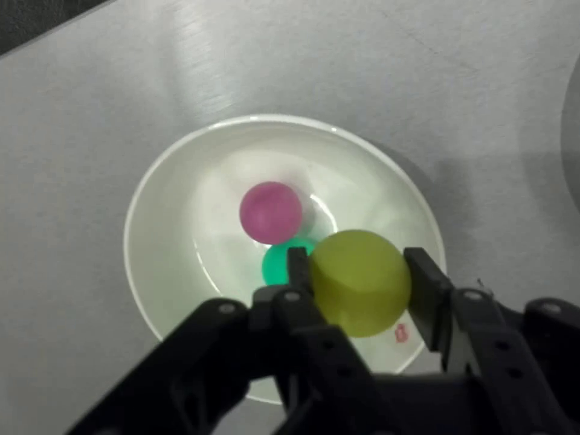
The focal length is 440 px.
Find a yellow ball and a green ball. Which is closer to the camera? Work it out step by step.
Yellow ball: pixel (360, 283), depth ~ 16.1 cm
Green ball: pixel (277, 266), depth ~ 28.1 cm
Depths: 16.1 < 28.1
Closer: yellow ball
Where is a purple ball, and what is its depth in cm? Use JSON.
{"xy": [270, 212], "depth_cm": 27.5}
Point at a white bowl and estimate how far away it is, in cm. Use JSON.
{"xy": [167, 241], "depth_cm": 29.2}
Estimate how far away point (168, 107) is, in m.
0.302
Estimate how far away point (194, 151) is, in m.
0.245
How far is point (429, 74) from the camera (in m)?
0.259
